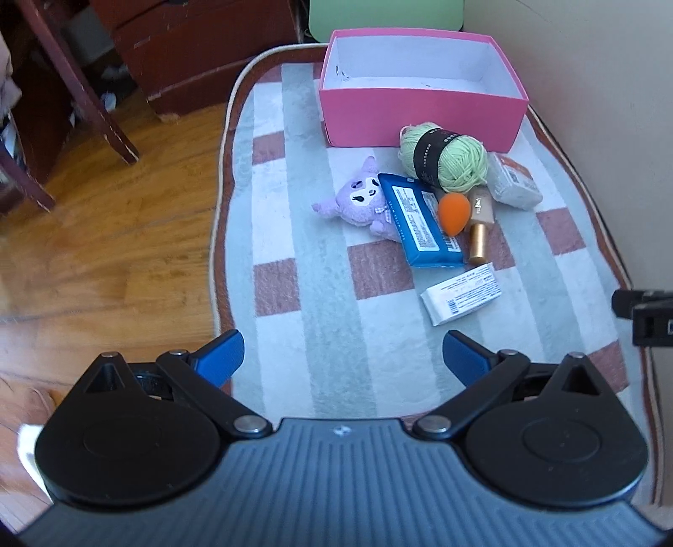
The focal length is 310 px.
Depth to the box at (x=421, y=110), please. 13.7 inches
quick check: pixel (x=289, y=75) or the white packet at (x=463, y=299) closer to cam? The white packet at (x=463, y=299)
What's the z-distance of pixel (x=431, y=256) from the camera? 12.2 inches
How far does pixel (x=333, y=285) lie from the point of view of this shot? 13.7 inches
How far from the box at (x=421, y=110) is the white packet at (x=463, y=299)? 9.3 inches
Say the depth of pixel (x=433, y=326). 12.3 inches
